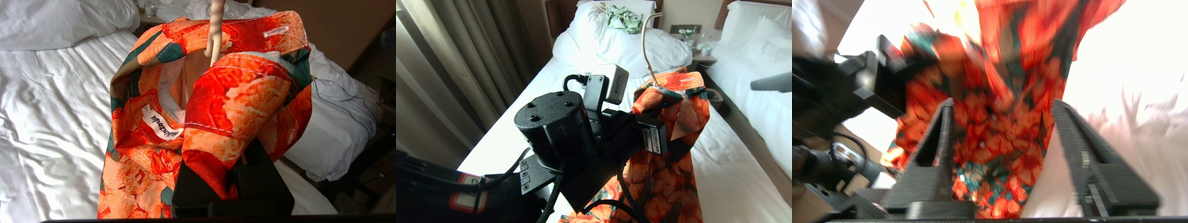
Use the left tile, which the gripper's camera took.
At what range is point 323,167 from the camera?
1.008 meters

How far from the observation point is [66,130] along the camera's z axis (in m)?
0.484

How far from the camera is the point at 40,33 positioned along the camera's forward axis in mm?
676

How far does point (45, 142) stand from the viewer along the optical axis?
0.445 meters

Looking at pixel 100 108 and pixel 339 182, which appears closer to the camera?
pixel 100 108

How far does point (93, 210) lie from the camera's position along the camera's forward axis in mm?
366

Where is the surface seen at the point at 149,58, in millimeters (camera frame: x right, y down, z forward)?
(-31, -39, 135)

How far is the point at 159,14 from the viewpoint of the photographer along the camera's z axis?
1.710 metres

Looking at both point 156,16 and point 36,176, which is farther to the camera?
point 156,16

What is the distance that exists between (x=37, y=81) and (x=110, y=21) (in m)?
0.483

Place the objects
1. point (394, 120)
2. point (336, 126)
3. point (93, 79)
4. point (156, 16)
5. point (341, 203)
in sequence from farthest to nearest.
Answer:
1. point (156, 16)
2. point (341, 203)
3. point (394, 120)
4. point (336, 126)
5. point (93, 79)

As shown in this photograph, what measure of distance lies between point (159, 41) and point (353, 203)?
1.748 metres

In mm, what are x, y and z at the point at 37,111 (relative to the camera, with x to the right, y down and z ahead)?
(-395, -11, 500)

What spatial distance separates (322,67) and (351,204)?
93.2cm

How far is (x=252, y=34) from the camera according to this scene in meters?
0.129

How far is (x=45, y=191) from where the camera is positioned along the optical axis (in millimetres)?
369

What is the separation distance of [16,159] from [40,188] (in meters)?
0.091

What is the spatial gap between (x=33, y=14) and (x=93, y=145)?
531mm

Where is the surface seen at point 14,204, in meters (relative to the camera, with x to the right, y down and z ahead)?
(-0.308, 0.150, 0.343)

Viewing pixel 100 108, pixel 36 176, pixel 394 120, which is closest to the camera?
pixel 36 176

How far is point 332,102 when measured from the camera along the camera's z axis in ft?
3.629

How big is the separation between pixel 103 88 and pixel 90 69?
0.379 feet

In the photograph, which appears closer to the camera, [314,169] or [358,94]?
[314,169]
